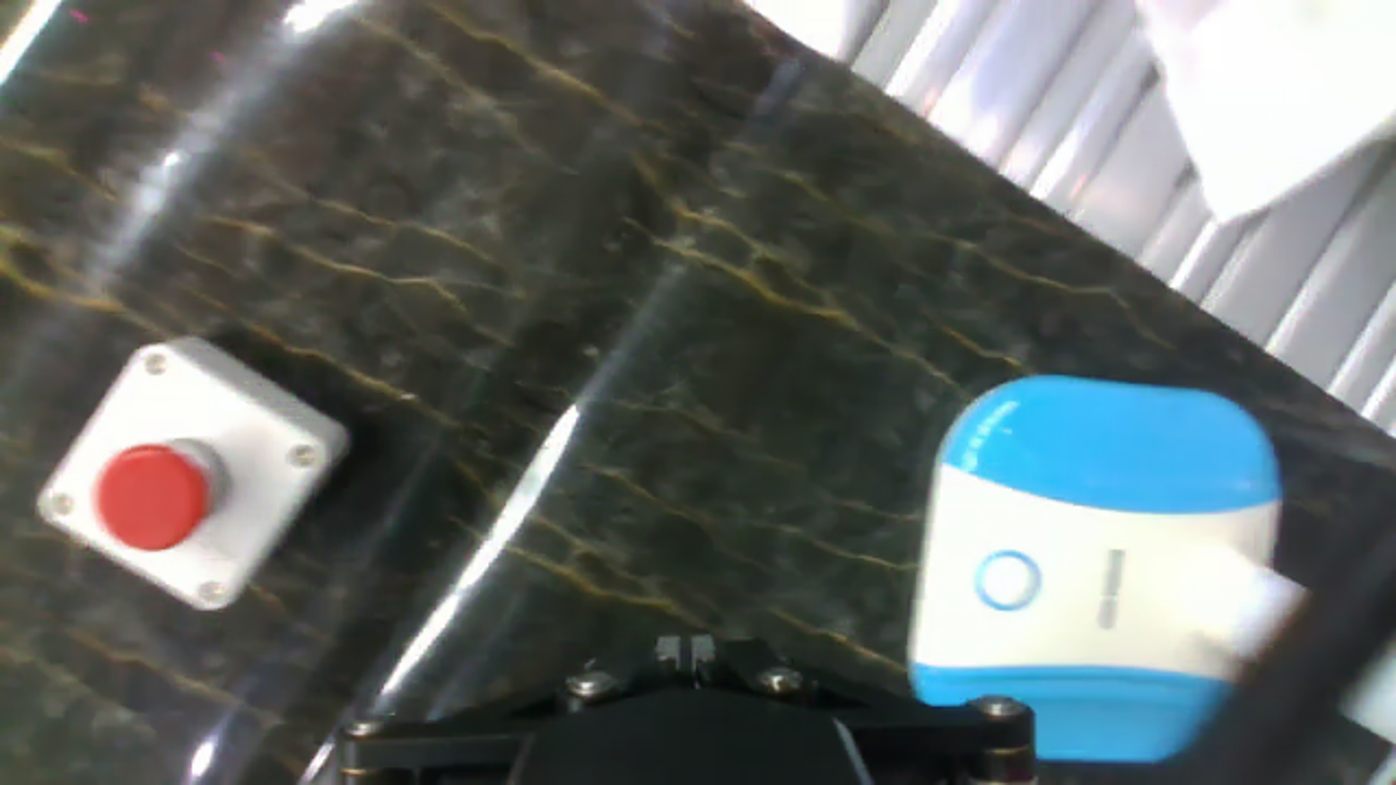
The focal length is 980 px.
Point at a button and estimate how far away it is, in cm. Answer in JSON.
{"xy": [1008, 578], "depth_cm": 42.3}
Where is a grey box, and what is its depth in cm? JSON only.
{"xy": [160, 500], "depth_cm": 31.4}
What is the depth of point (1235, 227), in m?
0.45
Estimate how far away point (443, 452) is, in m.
0.41
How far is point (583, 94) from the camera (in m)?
0.40
